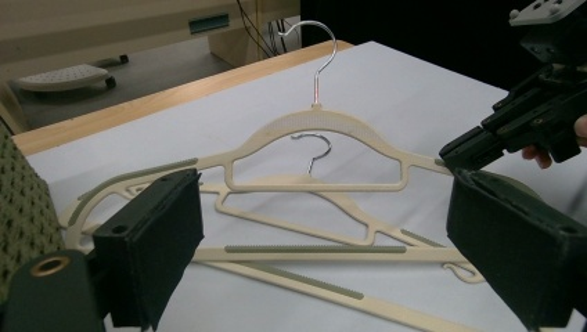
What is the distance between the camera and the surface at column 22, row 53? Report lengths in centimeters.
108.4 cm
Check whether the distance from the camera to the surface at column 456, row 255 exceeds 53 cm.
no
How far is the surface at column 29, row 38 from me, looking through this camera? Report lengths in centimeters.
107.4 cm
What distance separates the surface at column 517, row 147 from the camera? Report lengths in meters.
0.228 m
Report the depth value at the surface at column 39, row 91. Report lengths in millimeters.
1622 mm
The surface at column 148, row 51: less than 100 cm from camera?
no
